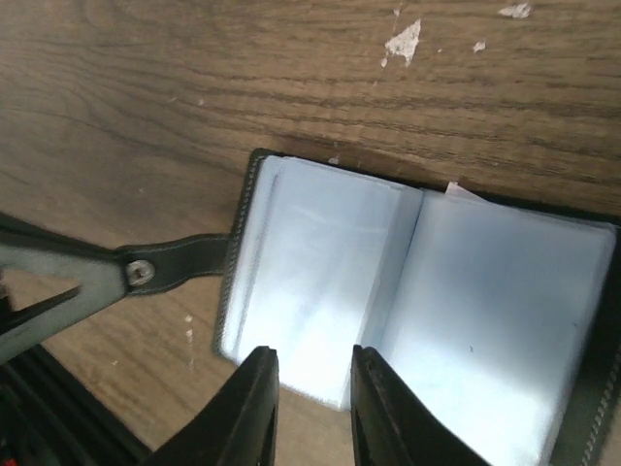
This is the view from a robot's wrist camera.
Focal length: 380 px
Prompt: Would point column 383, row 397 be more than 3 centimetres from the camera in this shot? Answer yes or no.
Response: Yes.

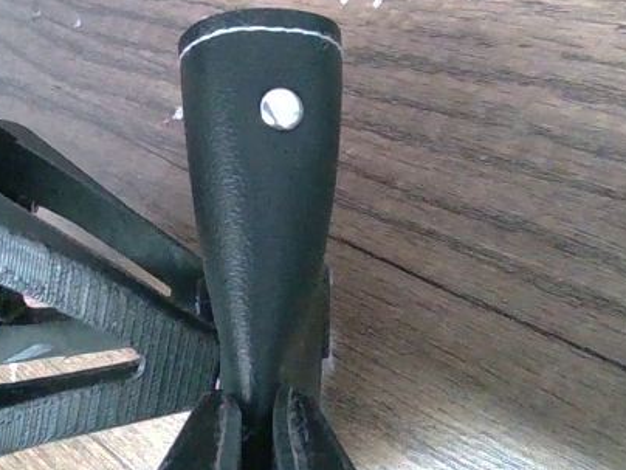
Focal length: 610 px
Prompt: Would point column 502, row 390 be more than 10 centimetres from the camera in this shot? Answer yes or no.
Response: Yes.

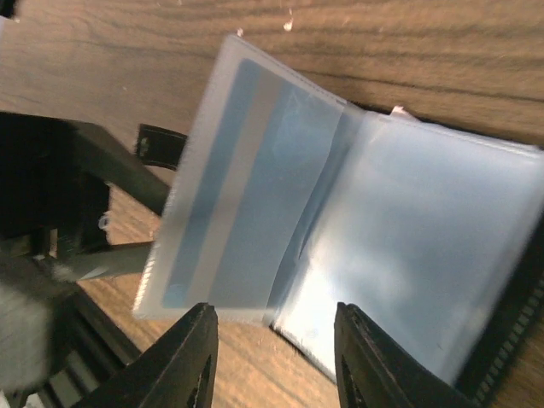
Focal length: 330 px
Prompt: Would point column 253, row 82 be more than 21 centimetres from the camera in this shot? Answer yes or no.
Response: No.

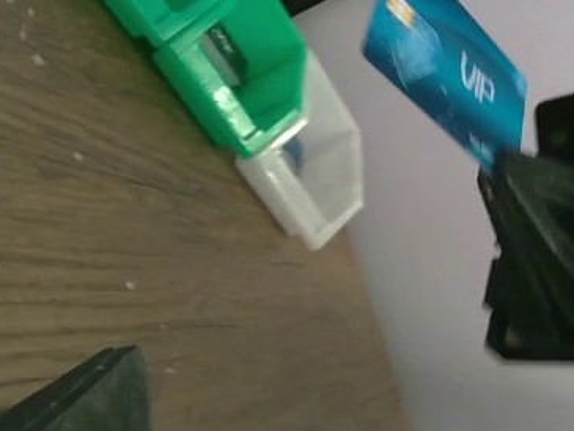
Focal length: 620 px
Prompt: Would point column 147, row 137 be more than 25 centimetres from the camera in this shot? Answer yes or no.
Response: Yes.

